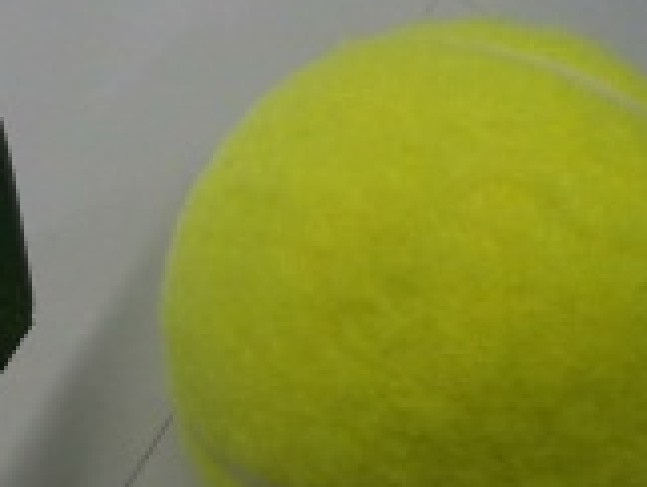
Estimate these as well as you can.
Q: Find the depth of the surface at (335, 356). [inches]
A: about 2.8 inches
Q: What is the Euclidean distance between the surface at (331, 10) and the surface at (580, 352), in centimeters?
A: about 9.9 centimeters
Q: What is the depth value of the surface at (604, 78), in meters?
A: about 0.083 meters
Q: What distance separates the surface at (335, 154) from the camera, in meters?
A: about 0.076 meters
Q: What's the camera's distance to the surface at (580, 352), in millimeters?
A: about 69 millimeters
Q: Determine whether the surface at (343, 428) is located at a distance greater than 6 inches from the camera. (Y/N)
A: N
